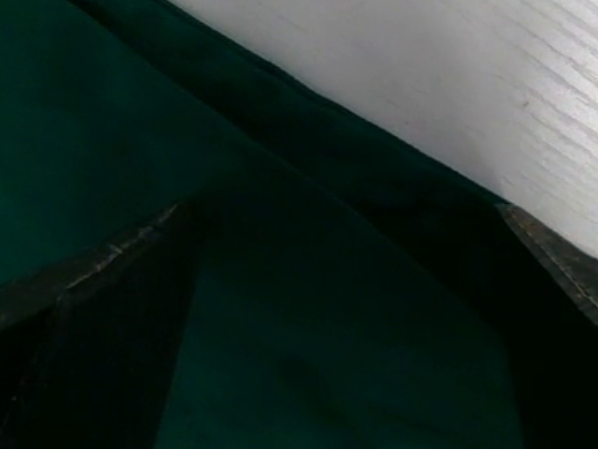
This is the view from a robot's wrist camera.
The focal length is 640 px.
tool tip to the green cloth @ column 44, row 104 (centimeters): 7.6
